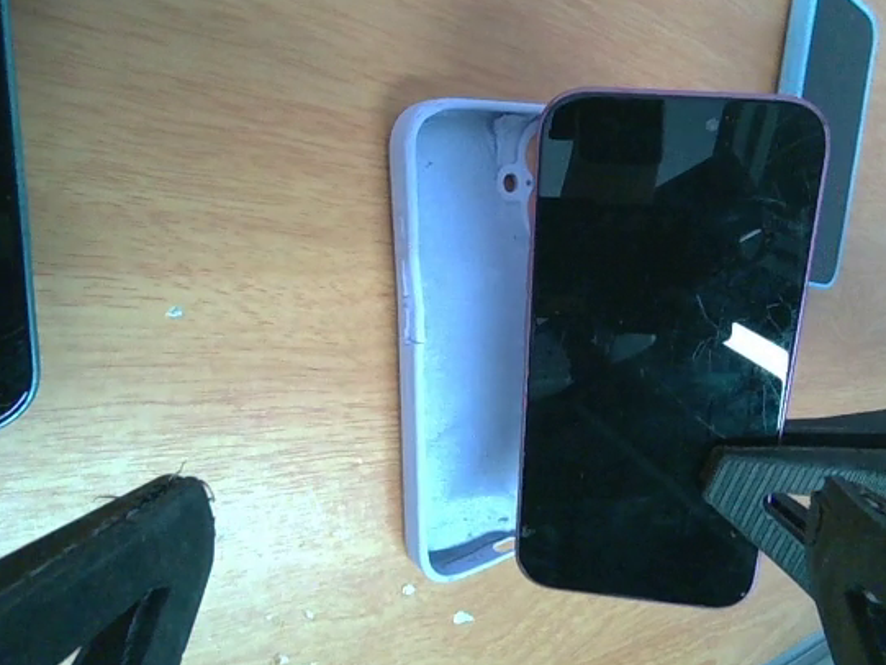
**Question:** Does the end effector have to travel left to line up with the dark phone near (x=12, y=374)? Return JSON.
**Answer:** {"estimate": true}

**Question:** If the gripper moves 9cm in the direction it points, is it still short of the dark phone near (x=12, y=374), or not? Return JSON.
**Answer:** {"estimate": false}

